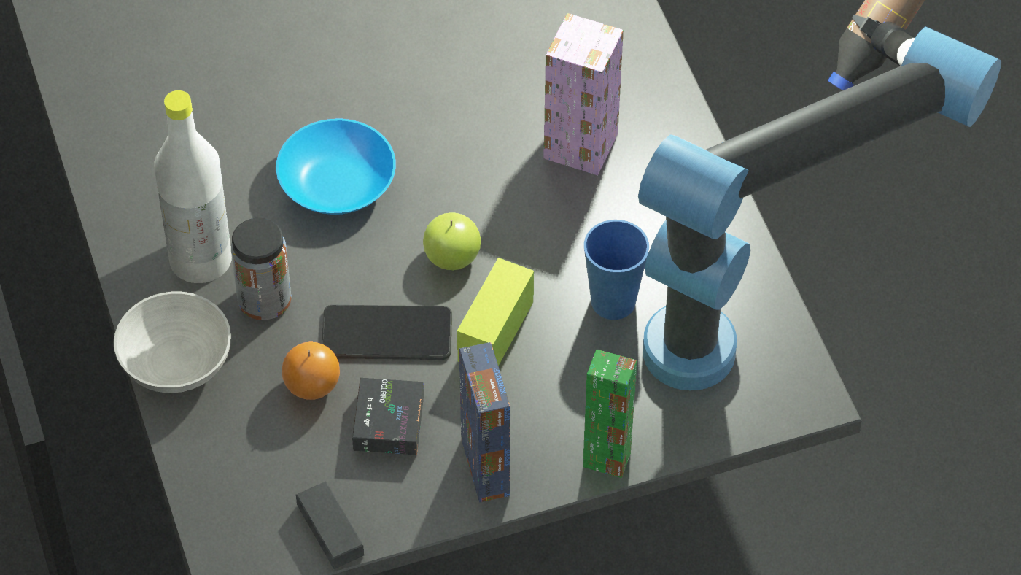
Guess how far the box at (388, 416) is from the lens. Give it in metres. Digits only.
3.29
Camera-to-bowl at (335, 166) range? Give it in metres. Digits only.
3.54
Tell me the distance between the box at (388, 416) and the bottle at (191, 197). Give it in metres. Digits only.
0.34
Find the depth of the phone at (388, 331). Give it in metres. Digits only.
3.39
